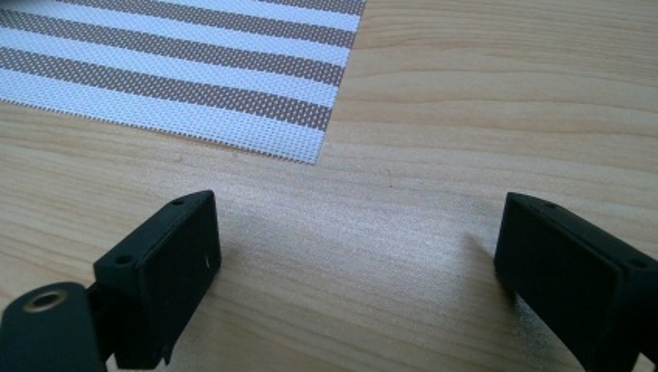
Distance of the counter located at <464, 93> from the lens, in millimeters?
132 mm
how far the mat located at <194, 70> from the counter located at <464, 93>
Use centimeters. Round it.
11 cm
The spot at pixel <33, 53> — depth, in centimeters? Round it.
14 cm
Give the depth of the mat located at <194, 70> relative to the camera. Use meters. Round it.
0.14 m
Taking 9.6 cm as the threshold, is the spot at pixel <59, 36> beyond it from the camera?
yes
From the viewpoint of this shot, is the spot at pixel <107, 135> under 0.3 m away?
yes
